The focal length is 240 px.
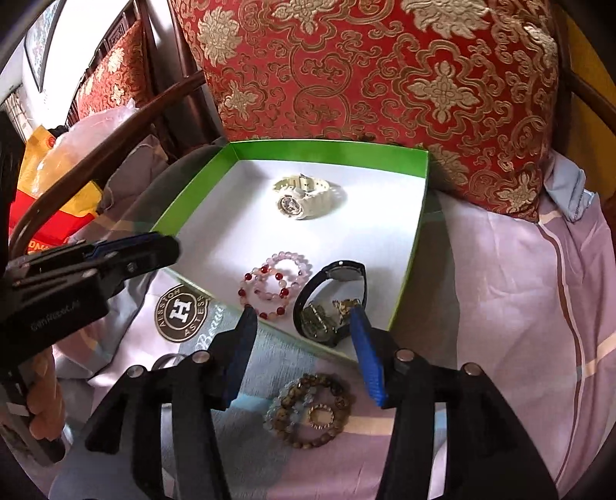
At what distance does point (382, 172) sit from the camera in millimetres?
243

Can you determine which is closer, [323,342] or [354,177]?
[323,342]

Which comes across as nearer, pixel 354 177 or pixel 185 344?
pixel 185 344

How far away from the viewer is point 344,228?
0.844ft

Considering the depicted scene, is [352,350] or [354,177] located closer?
[352,350]

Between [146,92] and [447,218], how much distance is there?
0.67 m

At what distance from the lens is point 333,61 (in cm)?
15.9

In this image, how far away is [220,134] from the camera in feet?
1.66

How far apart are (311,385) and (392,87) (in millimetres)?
261

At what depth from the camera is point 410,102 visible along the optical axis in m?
0.16

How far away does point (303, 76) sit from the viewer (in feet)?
0.60

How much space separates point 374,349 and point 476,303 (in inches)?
5.97

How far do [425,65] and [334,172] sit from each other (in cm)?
17.0

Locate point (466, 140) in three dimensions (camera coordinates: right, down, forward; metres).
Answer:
(0.147, -0.101, 0.162)

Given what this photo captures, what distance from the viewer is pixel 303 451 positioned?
137 mm

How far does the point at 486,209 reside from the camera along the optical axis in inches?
8.43

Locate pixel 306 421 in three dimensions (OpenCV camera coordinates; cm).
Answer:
(0.1, 13.7, 15.4)

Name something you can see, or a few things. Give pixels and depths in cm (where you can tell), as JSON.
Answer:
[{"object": "red-bead bracelet", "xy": [263, 292]}, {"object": "open green box", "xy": [411, 246]}, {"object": "pink bead bracelet", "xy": [292, 269]}, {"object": "round logo", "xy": [181, 319], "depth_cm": 24.1}, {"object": "gold brooch", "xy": [347, 306]}, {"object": "lilac cloth", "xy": [519, 308]}]
